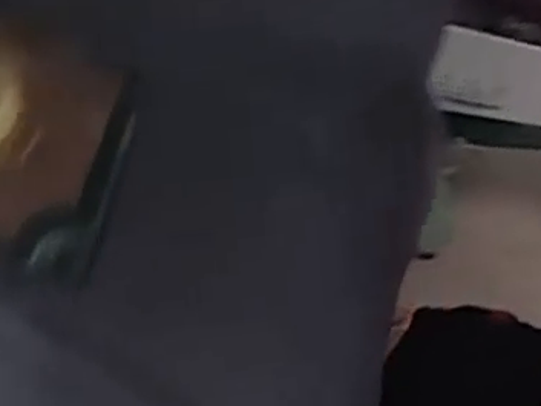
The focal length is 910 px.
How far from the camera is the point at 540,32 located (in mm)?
823

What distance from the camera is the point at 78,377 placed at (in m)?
0.371

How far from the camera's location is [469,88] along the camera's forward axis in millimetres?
862

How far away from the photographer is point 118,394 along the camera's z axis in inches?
14.52

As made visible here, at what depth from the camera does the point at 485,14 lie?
0.812 m
